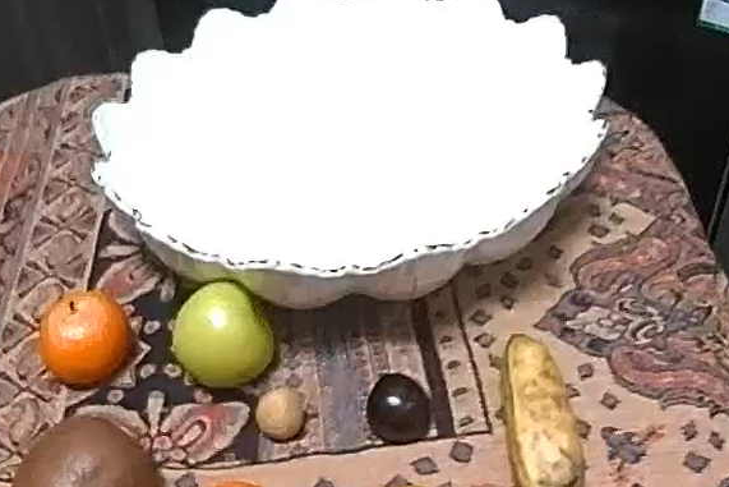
Query: A vertical line starts at the photo's centre and slides sideways. To reach a side edge without ever crossing the green apple, which way should it slide, left or right?
Result: Right
Query: If someone blew on the green apple from the side facing the middle of the photo, which way would it drift in the image, right or left?
Result: Left
